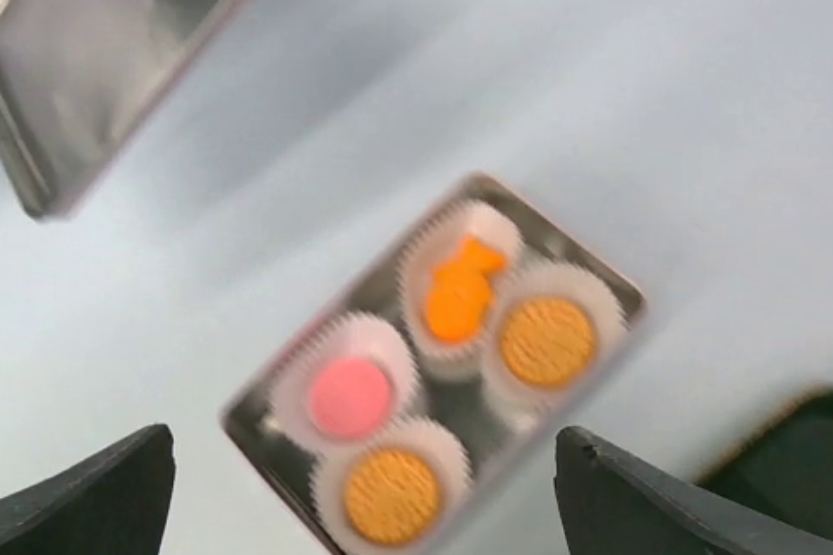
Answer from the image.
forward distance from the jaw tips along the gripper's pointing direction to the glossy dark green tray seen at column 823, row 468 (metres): 0.080
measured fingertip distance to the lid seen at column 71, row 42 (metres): 0.236
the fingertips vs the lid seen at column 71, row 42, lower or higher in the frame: lower
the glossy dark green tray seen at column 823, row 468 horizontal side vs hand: right
